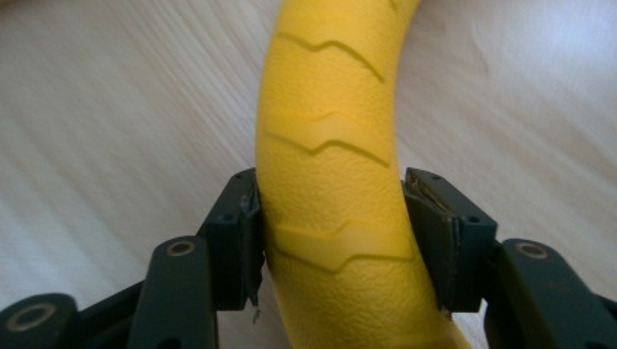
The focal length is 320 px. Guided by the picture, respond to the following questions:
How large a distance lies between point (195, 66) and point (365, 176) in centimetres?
9.5

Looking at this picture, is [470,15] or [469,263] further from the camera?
[470,15]

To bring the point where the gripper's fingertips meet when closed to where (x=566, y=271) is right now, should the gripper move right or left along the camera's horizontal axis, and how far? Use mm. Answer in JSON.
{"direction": "right", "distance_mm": 40}

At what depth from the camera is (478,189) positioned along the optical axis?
0.392ft

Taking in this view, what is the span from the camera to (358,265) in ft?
0.218

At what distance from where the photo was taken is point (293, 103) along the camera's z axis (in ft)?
0.240

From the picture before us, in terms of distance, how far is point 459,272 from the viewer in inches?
2.70

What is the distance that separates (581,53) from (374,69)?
116 millimetres

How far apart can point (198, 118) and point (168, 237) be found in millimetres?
47

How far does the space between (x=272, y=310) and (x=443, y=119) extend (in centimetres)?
9.6

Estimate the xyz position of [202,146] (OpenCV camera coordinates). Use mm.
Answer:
(-41, -11, 123)

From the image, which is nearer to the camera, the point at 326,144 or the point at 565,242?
the point at 326,144

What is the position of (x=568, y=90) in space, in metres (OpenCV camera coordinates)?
(0.106, -0.034, 0.127)

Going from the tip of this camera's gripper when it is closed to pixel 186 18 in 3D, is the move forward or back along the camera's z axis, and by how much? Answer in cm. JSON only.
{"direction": "forward", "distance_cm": 2.1}

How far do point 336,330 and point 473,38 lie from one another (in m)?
0.128

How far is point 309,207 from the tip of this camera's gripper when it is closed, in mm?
43

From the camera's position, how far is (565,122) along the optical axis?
125 millimetres

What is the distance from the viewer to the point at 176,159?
122 mm

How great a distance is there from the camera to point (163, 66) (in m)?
0.129

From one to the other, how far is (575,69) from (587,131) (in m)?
0.027

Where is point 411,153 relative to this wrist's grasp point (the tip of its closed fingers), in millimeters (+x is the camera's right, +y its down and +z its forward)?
(31, -15, 10)

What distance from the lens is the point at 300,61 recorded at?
0.073m

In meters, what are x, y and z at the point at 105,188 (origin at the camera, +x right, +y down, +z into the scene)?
(-0.077, 0.005, 0.119)

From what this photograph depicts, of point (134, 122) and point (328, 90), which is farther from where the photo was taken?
point (134, 122)

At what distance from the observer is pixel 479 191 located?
0.391ft
